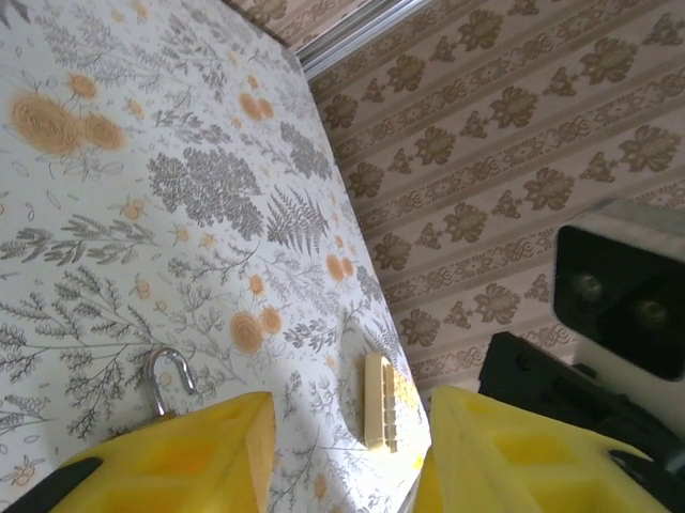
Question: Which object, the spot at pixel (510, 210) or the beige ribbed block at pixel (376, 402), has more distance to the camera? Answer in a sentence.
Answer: Checking the spot at pixel (510, 210) against the beige ribbed block at pixel (376, 402), the farther from the camera turns out to be the spot at pixel (510, 210).

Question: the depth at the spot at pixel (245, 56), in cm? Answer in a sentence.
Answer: The z-distance from the camera to the spot at pixel (245, 56) is 57.5 cm.

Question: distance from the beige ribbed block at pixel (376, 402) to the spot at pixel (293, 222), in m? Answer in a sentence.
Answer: From the beige ribbed block at pixel (376, 402) to the spot at pixel (293, 222) it is 0.242 m.

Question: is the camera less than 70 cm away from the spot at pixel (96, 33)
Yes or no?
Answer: Yes

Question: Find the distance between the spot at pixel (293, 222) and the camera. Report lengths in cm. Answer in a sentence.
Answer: Looking through the camera, the spot at pixel (293, 222) is about 52.7 cm away.

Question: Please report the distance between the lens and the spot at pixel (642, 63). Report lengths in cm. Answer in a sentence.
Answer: The estimated depth of the spot at pixel (642, 63) from the camera is 57.7 cm.

